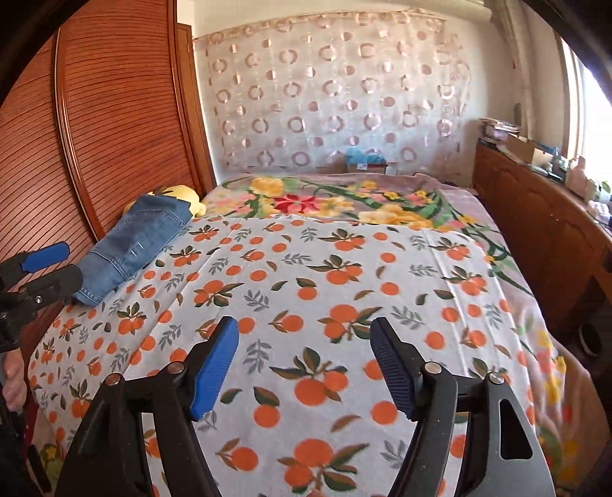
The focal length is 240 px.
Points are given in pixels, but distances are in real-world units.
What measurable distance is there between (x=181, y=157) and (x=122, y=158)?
0.423 m

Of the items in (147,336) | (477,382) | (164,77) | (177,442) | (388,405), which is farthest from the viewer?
(164,77)

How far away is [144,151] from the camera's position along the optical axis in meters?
0.801

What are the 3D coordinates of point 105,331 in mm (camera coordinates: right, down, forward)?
(-313, 118, 267)

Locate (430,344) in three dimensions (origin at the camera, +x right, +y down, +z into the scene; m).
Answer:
(0.137, 0.094, 0.216)

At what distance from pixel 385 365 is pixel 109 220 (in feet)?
3.193

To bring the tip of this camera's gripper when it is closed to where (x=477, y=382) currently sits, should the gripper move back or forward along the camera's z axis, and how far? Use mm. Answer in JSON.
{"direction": "back", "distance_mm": 66}

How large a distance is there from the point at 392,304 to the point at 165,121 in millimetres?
1235

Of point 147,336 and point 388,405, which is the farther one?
point 147,336

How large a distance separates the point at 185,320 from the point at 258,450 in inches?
7.57

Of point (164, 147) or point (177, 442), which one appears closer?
point (177, 442)

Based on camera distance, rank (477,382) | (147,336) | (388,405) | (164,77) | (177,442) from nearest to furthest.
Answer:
(177,442)
(477,382)
(388,405)
(147,336)
(164,77)

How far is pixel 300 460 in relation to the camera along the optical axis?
14.3 cm

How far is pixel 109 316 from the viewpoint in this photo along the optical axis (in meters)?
0.292

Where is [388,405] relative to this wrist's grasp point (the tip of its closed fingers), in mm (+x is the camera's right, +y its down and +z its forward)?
(77, 99, 46)

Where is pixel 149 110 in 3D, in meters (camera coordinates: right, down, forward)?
(-0.698, -0.670, 0.764)

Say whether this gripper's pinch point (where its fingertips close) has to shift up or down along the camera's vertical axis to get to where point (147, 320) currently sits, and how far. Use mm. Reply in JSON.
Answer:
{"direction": "down", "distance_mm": 55}

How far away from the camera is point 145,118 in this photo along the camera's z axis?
0.750 meters

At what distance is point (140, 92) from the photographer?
67.3cm

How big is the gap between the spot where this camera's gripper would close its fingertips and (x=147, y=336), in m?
0.253

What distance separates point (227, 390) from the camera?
202 millimetres

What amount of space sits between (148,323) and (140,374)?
0.296ft

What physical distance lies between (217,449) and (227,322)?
0.488 feet

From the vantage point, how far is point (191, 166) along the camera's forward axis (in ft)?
3.840

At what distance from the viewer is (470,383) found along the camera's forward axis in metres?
0.063

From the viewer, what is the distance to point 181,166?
108.5cm

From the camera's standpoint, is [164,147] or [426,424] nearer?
[426,424]
